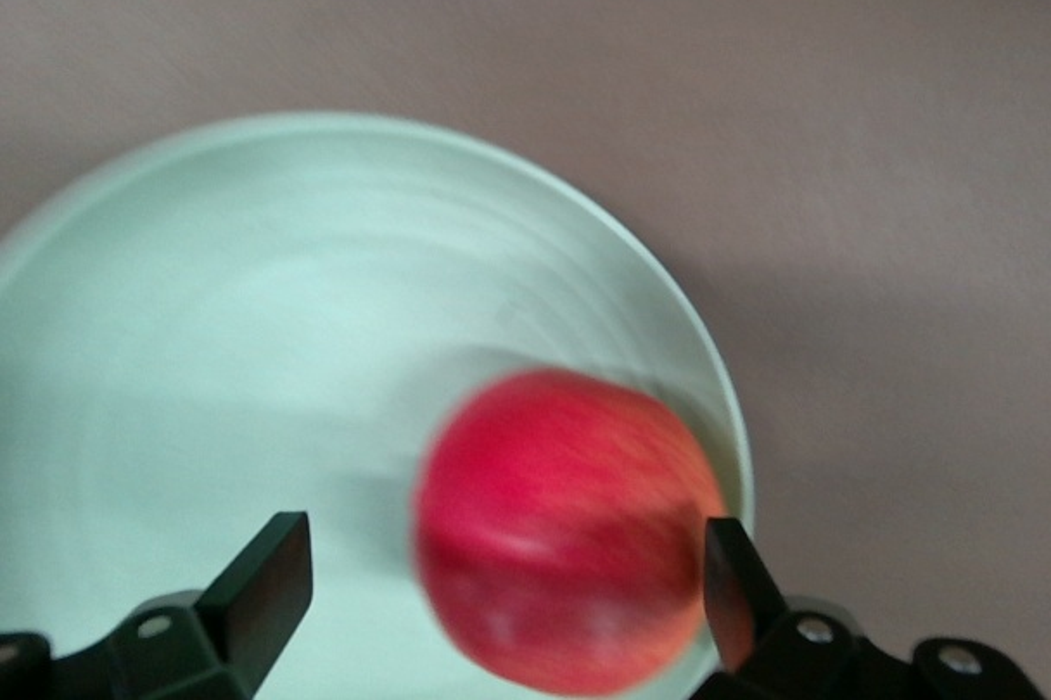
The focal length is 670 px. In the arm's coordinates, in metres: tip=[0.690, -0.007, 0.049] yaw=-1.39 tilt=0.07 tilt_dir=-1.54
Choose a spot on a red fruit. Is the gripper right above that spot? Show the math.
Red fruit: at (566, 496)
Going straight down, the gripper lands at: (513, 531)
Gap right in the picture ≈ 0.012 m
Gap up in the picture ≈ 0.014 m
Picture right, in the arm's axes = (cos(yaw), sin(yaw)) = (cos(-1.39), sin(-1.39)) = (0.180, -0.984)
Picture up, in the arm's axes = (-sin(yaw), cos(yaw)) = (0.984, 0.180)
Move = gap right × picture right + gap up × picture up = 0.012 × (0.180, -0.984) + 0.014 × (0.984, 0.180) = (0.016, -0.009) m
Goal = tip + move = (0.690, -0.007) + (0.016, -0.009) = (0.706, -0.016) m
Length of the move = √(0.016² + (-0.009)²) = 0.018 m
Lined up (within 0.02 m)? 0.018 < 0.02, so yes
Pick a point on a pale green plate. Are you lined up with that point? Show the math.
Pale green plate: at (248, 318)
Going straight down, the gripper lands at: (513, 531)
Gap right in the picture ≈ -0.077 m
Gap up in the picture ≈ 0.048 m
Picture right, in the arm's axes = (cos(yaw), sin(yaw)) = (cos(-1.39), sin(-1.39)) = (0.180, -0.984)
Picture up, in the arm's axes = (-sin(yaw), cos(yaw)) = (0.984, 0.180)
Move = gap right × picture right + gap up × picture up = -0.077 × (0.180, -0.984) + 0.048 × (0.984, 0.180) = (0.033, 0.084) m
Goal = tip + move = (0.690, -0.007) + (0.033, 0.084) = (0.723, 0.077) m
Length of the move = √(0.033² + 0.084²) = 0.090 m
Lined up (within 0.02 m)? 0.090 ≥ 0.02, so no
